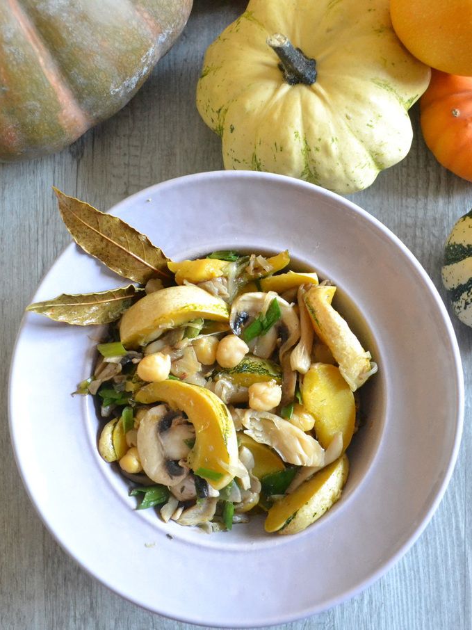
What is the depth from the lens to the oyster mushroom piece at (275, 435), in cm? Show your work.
Edges: (237, 409), (324, 465)
Real span across the line of sight ≈ 4.8 cm
Span in the image = √((324 - 237)² + (465 - 409)²) = 103 px
Focal length ≈ 680 px
Depth = focal length × real span / span in the image = 680 × 4.8 / 103 = 31.7 cm
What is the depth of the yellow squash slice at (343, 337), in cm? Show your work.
Edges: (311, 285), (363, 384)
Real span across the line of sight ≈ 5.2 cm
Span in the image = √((363 - 311)² + (384 - 285)²) = 112 px
Depth = focal length × real span / span in the image = 680 × 5.2 / 112 = 31.6 cm
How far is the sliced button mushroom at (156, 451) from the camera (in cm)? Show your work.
Edges: (147, 409), (172, 486)
Real span across the line of sight ≈ 3.8 cm
Span in the image = √((172 - 147)² + (486 - 409)²) = 81 px
Depth = focal length × real span / span in the image = 680 × 3.8 / 81 = 31.9 cm
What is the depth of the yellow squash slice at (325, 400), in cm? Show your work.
Edges: (312, 364), (347, 446)
Real span across the line of sight ≈ 4.2 cm
Span in the image = √((347 - 312)² + (446 - 364)²) = 89 px
Depth = focal length × real span / span in the image = 680 × 4.2 / 89 = 32.1 cm
